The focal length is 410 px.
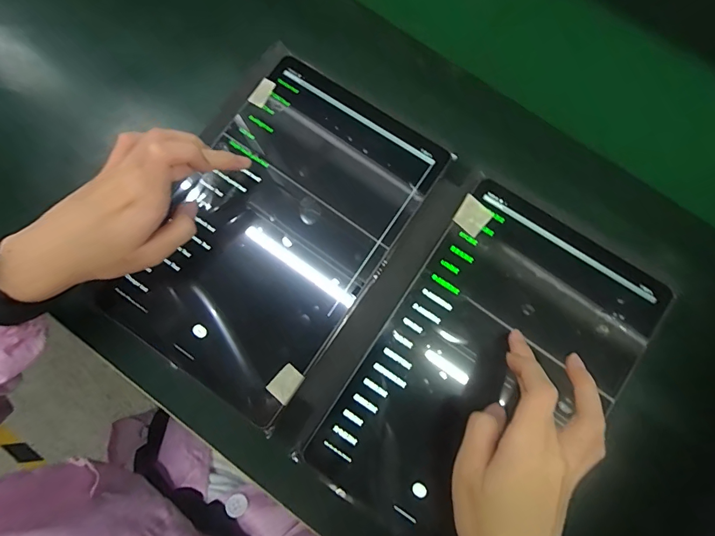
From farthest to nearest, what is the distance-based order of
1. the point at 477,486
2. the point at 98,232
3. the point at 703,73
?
the point at 703,73
the point at 98,232
the point at 477,486

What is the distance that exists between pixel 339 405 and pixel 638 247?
0.886 feet

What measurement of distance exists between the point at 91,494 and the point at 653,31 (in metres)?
0.678

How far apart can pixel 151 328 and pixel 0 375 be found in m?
0.095

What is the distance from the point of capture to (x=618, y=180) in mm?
351

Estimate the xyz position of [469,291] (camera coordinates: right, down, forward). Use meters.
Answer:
(0.085, 0.018, 0.313)

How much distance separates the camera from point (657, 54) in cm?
44.5

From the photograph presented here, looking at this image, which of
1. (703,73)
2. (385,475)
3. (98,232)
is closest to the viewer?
(98,232)

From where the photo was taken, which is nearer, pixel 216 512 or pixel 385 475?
pixel 385 475

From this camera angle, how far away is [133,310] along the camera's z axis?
1.035 feet

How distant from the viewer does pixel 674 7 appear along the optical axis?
1.390 feet

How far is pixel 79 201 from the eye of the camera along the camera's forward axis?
268mm

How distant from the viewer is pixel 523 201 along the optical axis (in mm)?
325

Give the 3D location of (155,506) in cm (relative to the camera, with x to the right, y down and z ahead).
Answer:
(-14.9, 17.6, 30.5)

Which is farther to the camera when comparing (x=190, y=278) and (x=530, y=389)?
(x=190, y=278)

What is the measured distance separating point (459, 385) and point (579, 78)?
40.4cm

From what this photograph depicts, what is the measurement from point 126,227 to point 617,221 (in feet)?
1.205

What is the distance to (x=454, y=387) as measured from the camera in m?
0.298

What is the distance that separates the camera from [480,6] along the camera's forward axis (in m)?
0.465

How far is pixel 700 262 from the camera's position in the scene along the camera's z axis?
13.44 inches

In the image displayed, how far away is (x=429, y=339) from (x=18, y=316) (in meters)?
0.282

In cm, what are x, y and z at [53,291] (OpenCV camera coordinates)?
(-20.2, 1.6, 27.4)

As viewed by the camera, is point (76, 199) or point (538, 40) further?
point (538, 40)
